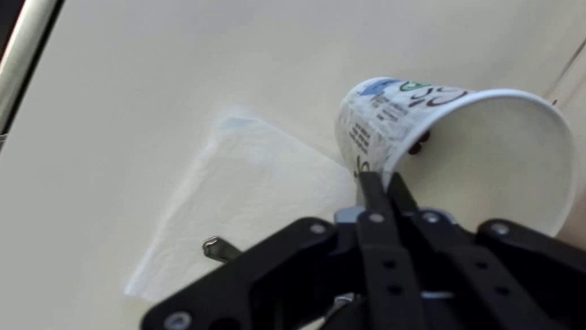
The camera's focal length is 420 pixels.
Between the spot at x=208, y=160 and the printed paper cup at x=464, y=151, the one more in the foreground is the printed paper cup at x=464, y=151.
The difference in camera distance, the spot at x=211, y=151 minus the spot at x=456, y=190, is 7.8 cm.
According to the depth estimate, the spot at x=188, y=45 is 28.7 cm from the camera.
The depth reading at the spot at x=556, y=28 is 30.1 cm.
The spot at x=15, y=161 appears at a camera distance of 30.5 cm.
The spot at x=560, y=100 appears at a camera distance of 29.1 cm.
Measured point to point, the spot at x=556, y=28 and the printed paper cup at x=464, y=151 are 15.1 cm apart.
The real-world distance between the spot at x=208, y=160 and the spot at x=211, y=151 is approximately 0.7 cm.
